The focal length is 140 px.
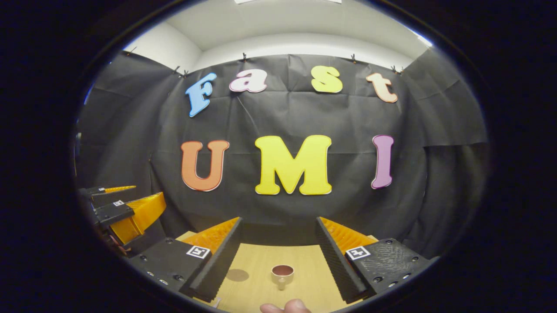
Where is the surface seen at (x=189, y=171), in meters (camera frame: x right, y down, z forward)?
(-0.401, 0.009, 0.586)

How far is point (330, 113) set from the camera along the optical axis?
20.84 inches

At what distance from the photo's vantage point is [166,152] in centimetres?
57.5

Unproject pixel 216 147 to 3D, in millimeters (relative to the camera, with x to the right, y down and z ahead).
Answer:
(-253, -110, 571)

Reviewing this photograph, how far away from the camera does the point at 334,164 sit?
0.532 m

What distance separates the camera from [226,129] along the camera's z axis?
0.567 m

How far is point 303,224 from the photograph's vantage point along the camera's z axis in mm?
551

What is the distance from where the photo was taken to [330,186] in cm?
53.1

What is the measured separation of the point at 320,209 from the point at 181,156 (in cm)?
70.4

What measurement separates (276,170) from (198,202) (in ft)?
1.346

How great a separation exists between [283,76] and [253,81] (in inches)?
5.75

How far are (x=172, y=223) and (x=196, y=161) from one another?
432 millimetres

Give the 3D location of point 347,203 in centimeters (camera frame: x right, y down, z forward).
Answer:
(30.3, 15.9, 53.4)

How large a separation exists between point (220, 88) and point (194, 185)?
1.823ft

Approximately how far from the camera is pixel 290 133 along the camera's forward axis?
1.781 ft

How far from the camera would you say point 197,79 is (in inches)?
22.77

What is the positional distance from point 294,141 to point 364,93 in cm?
46.9

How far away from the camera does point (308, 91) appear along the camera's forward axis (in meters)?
0.538
